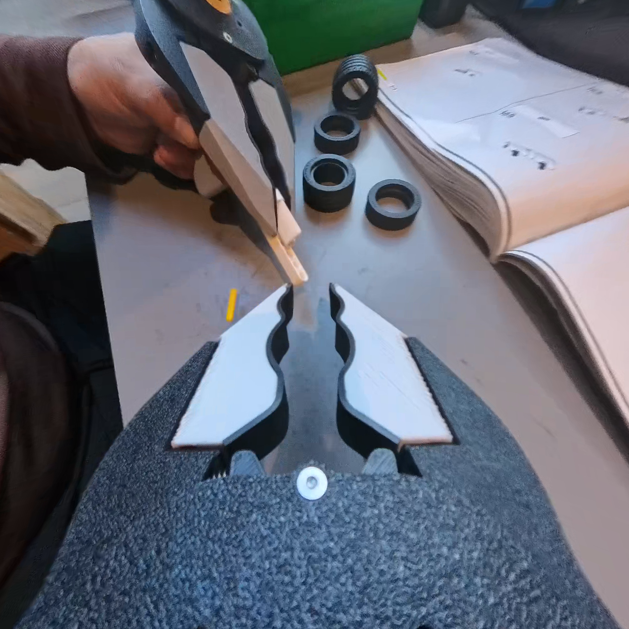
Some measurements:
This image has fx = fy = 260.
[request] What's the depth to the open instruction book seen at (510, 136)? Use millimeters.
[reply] 207 mm
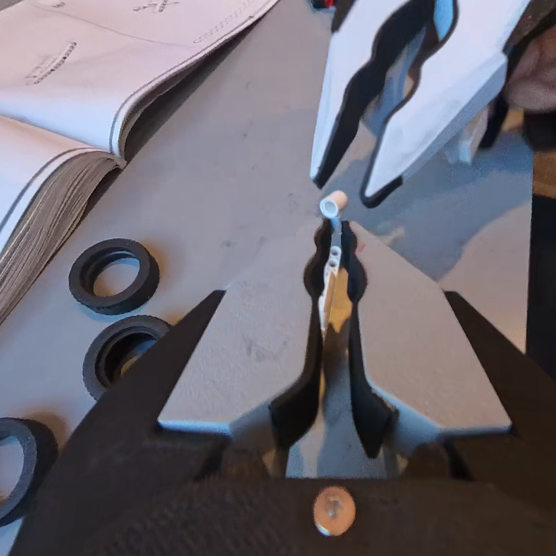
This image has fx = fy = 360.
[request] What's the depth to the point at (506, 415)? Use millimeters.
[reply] 61 mm
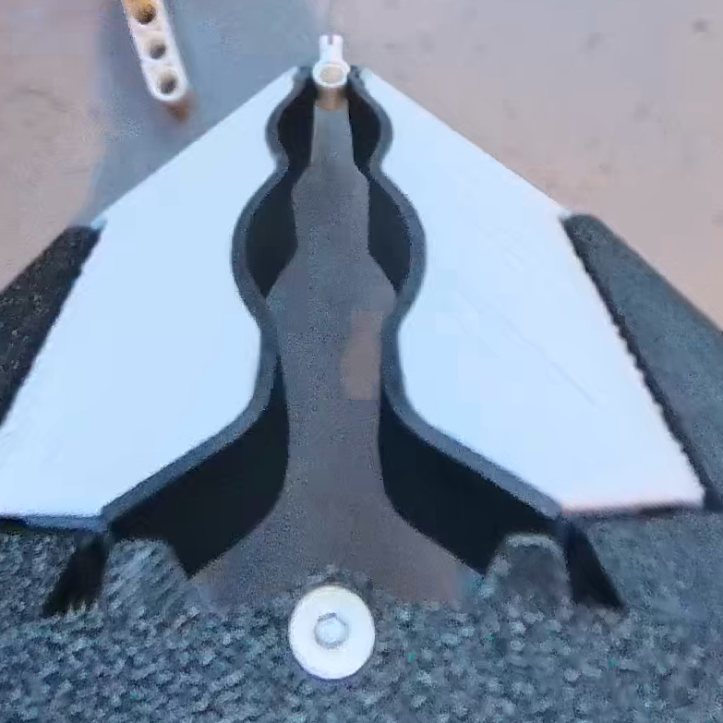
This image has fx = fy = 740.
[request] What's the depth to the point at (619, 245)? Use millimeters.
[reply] 94 mm
